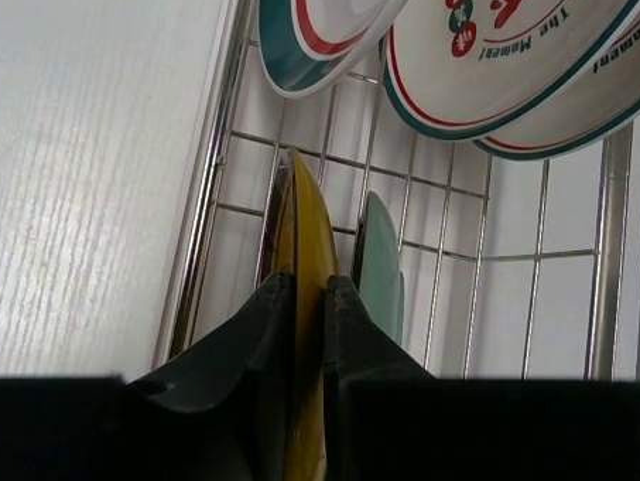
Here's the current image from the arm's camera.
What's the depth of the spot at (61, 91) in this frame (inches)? 11.7 inches.
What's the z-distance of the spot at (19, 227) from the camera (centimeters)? 28.7 centimeters.
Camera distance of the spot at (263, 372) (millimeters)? 82 millimeters.
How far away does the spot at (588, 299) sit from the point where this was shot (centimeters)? 40.4 centimeters.
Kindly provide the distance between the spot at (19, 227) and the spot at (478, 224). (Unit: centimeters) 27.8 centimeters.
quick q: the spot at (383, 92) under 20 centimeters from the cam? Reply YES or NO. NO.
